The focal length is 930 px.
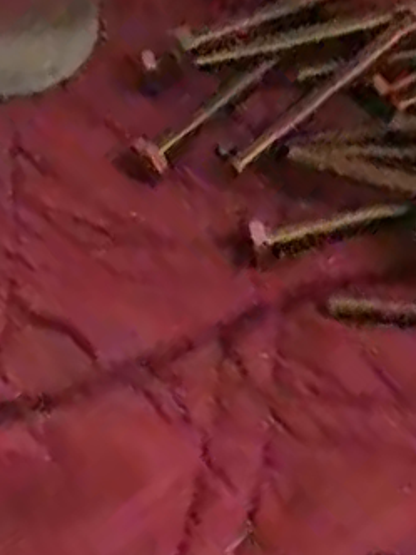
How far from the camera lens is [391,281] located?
0.335 metres

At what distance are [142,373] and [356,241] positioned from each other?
9.2 cm

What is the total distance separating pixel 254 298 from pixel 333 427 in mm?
53

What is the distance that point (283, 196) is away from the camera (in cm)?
35.1

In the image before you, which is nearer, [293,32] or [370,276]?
[370,276]

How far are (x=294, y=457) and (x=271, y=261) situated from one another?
0.240ft

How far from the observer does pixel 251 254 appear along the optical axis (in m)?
0.342

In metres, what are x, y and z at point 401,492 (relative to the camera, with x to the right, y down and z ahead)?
(0.061, 0.068, 0.301)

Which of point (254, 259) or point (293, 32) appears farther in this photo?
point (293, 32)

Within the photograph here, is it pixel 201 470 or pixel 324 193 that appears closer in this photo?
pixel 201 470

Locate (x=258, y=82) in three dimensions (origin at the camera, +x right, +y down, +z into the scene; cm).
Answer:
(2.0, -7.9, 37.9)

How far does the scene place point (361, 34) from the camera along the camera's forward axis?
1.264 feet

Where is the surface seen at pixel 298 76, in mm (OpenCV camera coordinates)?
(36, -81, 378)

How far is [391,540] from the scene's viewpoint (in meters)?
0.292

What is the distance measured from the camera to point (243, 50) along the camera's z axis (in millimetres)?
383

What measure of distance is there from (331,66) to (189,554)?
0.658 ft

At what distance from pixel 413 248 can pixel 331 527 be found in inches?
4.03

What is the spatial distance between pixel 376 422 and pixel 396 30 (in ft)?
0.541

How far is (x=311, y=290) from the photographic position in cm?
33.6

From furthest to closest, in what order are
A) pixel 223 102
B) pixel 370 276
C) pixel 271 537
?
1. pixel 223 102
2. pixel 370 276
3. pixel 271 537

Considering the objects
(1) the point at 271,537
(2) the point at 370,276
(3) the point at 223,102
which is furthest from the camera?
(3) the point at 223,102

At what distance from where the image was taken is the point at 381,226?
1.121ft

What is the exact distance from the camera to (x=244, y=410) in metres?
0.314
